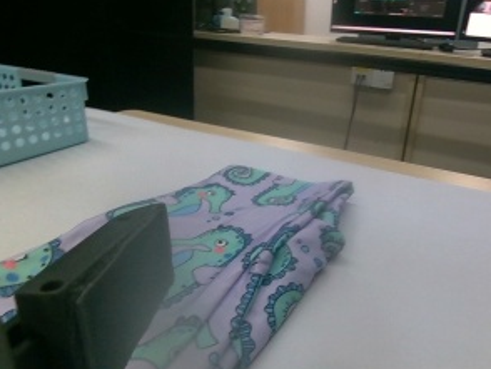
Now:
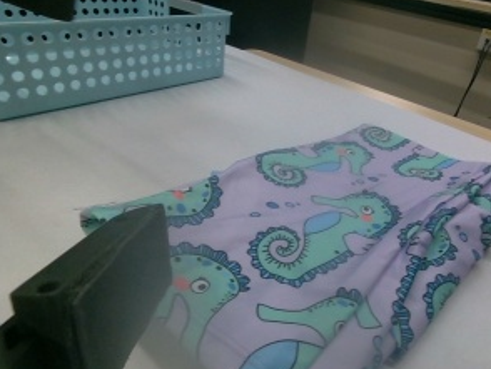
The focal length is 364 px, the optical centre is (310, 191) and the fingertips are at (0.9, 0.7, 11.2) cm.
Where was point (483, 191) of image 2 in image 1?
[328, 206]
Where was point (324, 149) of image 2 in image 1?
[186, 194]
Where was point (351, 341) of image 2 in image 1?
[188, 363]
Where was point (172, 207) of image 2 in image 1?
[0, 278]
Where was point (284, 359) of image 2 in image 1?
out of view
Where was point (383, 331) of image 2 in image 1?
[220, 347]
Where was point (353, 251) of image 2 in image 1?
[200, 282]
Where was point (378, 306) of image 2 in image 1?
[218, 326]
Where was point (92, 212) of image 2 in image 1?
out of view
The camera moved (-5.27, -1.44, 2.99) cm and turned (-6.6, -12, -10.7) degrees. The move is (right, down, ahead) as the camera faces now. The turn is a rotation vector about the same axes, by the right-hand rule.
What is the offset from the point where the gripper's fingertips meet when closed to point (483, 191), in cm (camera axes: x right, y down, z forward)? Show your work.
Match in image 1: (328, 206)
Lens distortion: small
With the camera's turn undone = (328, 206) rotated by (6.6, 12, 10.7) degrees = (407, 174)
Disparity in x = 407 - 483 = -76 px
Pixels from centre = 407 - 310 = 97 px
Depth = (focal length · move right - pixels from centre · move ahead) / disparity = (364 · (-5.27) - 97 · 2.99) / (-76) = (-1918.28 - 290.03) / (-76) = -2208.31 / (-76) = 29.1 cm
Right of the camera = (x - centre x) · depth / focal length = (483 - 310) · 29.1 / 364 = 13.8 cm
Down from the camera = (y - centre y) · depth / focal length = (191 - 191) · 29.1 / 364 = 0.0 cm
Offset = (right, down, depth) - fingertips = (13.8, 0.0, 29.1) - (0.9, 0.7, 11.2) = (12.9, -0.7, 17.9) cm
Would the fingertips close on that exact spot? no
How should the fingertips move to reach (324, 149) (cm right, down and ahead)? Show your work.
Match in image 1: (186, 194)
Lens distortion: small
With the camera's turn undone = (186, 194) rotated by (6.6, 12, 10.7) degrees = (271, 138)
Disparity in x = 271 - 324 = -53 px
Pixels from centre = 271 - 310 = -39 px
Depth = (focal length · move right - pixels from centre · move ahead) / disparity = (364 · (-5.27) - (-39) · 2.99) / (-53) = (-1918.28 - (-116.61)) / (-53) = -1801.67 / (-53) = 34.0 cm
Right of the camera = (x - centre x) · depth / focal length = (324 - 310) · 34.0 / 364 = 1.3 cm
Down from the camera = (y - centre y) · depth / focal length = (149 - 191) · 34.0 / 364 = -3.9 cm
Offset = (right, down, depth) - fingertips = (1.3, -3.9, 34.0) - (0.9, 0.7, 11.2) = (0.4, -4.6, 22.8) cm
Would the fingertips close on that exact spot? no
